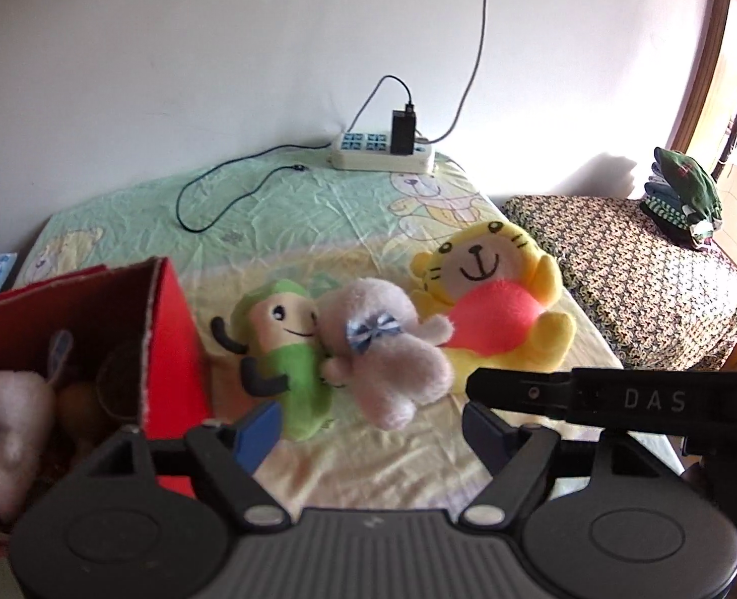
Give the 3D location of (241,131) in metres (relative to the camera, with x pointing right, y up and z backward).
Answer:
(-0.224, 0.298, -0.588)

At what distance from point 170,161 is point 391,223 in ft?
1.39

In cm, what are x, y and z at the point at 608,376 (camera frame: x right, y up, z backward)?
(7.0, -2.2, -9.1)

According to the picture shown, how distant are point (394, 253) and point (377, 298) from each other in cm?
17.7

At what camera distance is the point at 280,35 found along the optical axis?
0.49m

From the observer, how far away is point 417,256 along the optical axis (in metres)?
0.41

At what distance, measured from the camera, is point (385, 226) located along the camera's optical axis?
1.588ft

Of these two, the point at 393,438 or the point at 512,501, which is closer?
the point at 512,501

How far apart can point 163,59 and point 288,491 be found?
24.62 inches

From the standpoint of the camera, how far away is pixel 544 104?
0.70m

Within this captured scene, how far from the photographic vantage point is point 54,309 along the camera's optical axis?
0.22m

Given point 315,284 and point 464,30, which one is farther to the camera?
point 464,30

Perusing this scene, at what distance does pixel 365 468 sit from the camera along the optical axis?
0.27 meters

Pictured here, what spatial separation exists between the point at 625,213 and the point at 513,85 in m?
0.49

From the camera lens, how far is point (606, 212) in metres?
0.83

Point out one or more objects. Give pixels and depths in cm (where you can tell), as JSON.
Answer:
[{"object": "bed", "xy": [274, 212], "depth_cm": 49.9}, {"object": "bean plush", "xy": [283, 343], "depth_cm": 26.7}, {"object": "tiger plush", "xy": [494, 303], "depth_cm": 30.1}, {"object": "box", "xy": [173, 353], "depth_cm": 21.5}, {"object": "rabbit plush", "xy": [12, 424]}, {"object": "bow", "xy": [365, 334], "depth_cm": 26.9}]

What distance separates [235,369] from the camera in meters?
0.32

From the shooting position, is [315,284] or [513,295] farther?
[315,284]
